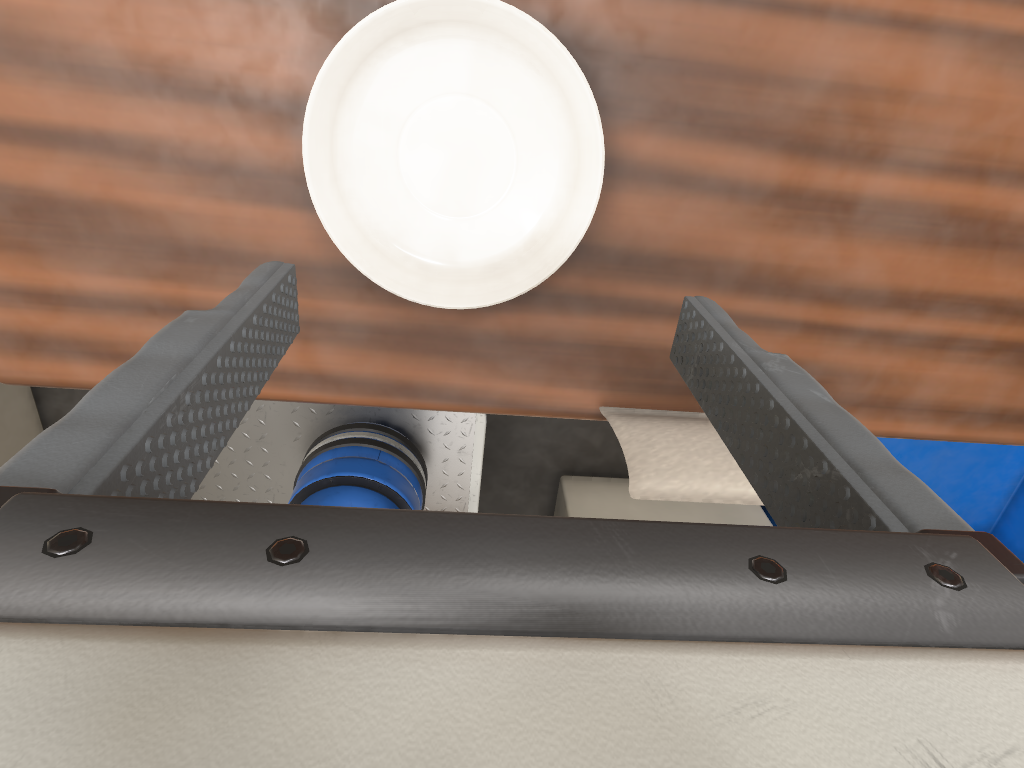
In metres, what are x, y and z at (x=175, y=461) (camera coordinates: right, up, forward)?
(-0.066, -0.015, 0.118)

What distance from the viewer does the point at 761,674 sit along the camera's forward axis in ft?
0.201

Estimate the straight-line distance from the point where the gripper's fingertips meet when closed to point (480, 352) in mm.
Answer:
266

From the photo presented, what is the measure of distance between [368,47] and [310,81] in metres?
0.056

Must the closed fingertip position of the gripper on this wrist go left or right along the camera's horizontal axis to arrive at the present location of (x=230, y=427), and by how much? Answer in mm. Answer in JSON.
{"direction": "left", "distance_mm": 61}

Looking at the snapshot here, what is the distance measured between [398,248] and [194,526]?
1.181ft

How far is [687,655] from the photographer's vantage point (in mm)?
62

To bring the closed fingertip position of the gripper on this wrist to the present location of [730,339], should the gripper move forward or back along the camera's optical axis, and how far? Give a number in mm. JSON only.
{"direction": "back", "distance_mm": 32}

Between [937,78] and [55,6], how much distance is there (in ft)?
1.795

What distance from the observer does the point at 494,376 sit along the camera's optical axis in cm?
48.3

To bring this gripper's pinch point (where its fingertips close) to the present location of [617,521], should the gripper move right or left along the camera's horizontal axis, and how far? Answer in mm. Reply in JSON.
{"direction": "right", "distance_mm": 21}

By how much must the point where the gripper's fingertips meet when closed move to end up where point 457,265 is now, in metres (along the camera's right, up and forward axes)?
(-0.031, 0.058, 0.215)

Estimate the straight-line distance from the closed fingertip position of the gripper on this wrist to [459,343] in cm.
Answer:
26.3

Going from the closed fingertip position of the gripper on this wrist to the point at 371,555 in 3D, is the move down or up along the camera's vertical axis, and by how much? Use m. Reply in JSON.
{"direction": "down", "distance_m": 0.044}

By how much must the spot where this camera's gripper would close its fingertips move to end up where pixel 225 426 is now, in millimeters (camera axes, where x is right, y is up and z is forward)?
(-61, -34, -65)

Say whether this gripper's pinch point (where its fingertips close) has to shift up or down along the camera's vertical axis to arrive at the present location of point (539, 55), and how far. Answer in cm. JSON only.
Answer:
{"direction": "up", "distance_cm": 16.7}

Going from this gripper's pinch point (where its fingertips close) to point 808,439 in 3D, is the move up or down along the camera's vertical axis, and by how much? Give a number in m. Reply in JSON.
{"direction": "down", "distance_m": 0.036}

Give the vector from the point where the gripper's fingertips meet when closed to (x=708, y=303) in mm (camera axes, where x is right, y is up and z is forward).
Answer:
(71, 2, -7)

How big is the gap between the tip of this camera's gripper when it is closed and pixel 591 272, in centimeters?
25.5

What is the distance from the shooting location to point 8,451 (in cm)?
118.9
